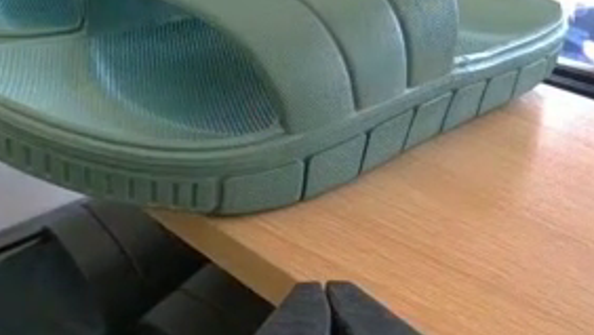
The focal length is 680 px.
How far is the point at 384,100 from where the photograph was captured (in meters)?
0.199

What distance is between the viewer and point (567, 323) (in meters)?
0.148

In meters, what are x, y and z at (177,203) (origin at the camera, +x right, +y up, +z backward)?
(-0.033, -0.010, -0.184)

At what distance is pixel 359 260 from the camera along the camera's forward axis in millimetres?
163

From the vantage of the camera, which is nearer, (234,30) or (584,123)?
(234,30)

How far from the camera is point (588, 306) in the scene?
0.505ft

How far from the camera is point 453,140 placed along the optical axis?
0.754 feet

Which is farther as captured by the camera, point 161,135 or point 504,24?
point 504,24

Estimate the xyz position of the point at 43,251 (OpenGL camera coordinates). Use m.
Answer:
(-0.131, -0.044, -0.344)

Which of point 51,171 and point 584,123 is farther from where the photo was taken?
point 584,123

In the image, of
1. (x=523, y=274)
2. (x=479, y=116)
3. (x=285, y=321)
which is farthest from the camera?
(x=479, y=116)

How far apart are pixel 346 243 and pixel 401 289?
0.90 inches

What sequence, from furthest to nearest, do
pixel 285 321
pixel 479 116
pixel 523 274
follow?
pixel 479 116
pixel 523 274
pixel 285 321

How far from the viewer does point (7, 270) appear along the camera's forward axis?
1.079 feet

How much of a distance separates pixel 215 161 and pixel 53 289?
0.182 metres

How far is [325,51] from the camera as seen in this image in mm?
194

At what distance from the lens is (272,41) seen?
0.186 meters

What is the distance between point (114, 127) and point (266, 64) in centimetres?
4.5

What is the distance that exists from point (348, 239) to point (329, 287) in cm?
7.0

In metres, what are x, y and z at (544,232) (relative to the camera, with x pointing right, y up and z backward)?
(0.064, -0.017, -0.180)

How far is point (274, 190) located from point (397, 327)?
0.354ft

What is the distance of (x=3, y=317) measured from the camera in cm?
30.3

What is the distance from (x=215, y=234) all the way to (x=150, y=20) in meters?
0.100
